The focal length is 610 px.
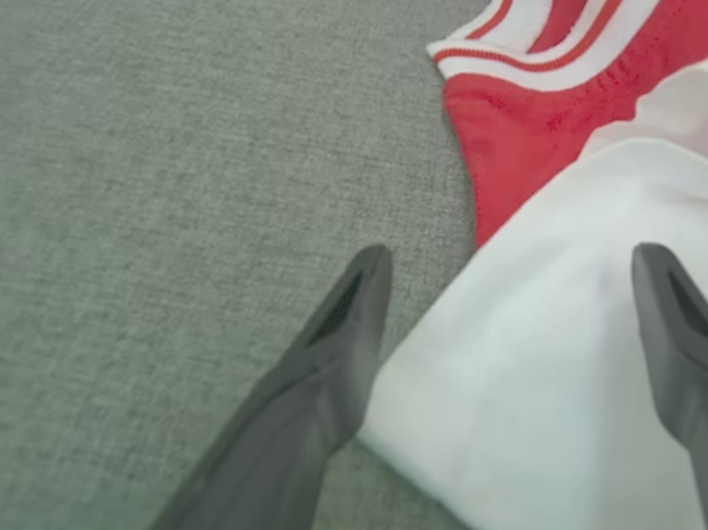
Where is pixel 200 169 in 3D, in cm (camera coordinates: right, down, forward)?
(-3.1, -2.0, 13.3)

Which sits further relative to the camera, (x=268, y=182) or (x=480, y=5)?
(x=480, y=5)

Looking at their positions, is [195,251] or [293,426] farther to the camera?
[195,251]

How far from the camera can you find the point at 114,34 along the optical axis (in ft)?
0.518

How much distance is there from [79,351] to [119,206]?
0.030 m

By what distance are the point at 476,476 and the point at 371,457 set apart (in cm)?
1.8

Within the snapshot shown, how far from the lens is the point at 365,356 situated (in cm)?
9.0

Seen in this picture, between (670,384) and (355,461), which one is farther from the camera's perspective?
(355,461)

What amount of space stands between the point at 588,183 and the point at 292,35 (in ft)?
0.287

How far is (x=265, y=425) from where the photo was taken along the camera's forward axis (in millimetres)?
76

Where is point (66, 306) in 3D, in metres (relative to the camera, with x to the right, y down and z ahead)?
(-0.048, 0.007, 0.116)

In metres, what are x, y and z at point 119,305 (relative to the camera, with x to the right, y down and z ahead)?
(-0.040, 0.007, 0.116)

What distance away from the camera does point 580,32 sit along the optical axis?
141mm

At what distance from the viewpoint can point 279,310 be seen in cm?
11.4

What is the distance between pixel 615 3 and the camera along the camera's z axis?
13.6 cm

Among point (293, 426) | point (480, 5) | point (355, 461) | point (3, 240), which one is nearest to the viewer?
point (293, 426)

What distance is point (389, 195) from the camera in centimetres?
12.9

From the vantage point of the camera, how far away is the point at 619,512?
91mm

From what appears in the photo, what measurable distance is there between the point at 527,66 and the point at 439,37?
0.029 metres

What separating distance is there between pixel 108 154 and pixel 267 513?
0.092 m

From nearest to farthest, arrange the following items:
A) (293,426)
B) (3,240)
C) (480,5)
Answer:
(293,426) < (3,240) < (480,5)

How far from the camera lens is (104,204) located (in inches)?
5.04

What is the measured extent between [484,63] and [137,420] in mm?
107
